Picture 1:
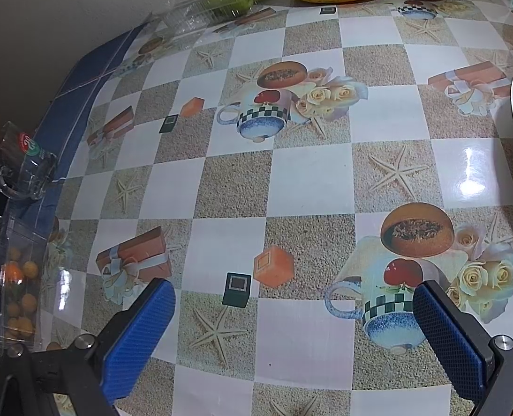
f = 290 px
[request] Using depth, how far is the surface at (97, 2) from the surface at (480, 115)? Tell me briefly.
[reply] I get 72.3 centimeters.
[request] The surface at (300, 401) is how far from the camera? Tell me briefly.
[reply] Somewhere near 15.9 centimeters.
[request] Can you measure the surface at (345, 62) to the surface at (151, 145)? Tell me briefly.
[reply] approx 22.4 centimeters
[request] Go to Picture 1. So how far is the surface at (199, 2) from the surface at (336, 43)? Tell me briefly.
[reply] approx 22.4 centimeters
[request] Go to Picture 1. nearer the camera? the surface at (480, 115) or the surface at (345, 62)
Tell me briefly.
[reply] Pretty sure it's the surface at (480, 115).
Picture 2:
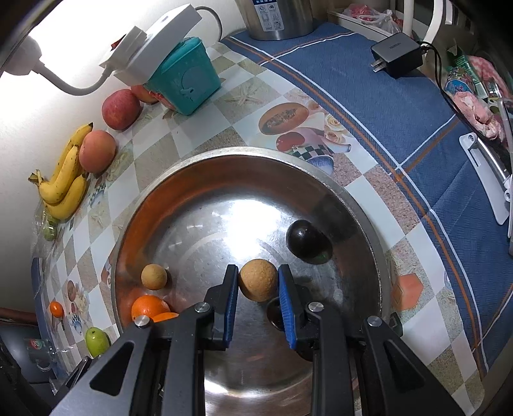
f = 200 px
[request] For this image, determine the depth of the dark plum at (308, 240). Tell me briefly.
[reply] About 12.2 centimeters from the camera.
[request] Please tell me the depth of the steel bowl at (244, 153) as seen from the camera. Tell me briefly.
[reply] It's about 13.9 centimeters away.
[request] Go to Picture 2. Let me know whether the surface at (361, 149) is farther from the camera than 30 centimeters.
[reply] Nope.
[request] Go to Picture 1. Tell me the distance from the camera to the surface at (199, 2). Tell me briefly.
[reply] It's about 33.6 centimeters away.
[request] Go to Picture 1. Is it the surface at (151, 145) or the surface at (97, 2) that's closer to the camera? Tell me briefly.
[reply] The surface at (151, 145) sits closer.
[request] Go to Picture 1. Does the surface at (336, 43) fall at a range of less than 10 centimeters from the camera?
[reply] Nope.
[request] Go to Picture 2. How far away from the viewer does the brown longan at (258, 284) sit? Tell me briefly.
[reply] 11.7 centimeters from the camera.
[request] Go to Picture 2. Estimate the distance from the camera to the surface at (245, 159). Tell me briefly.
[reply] Roughly 14.1 centimeters from the viewpoint.
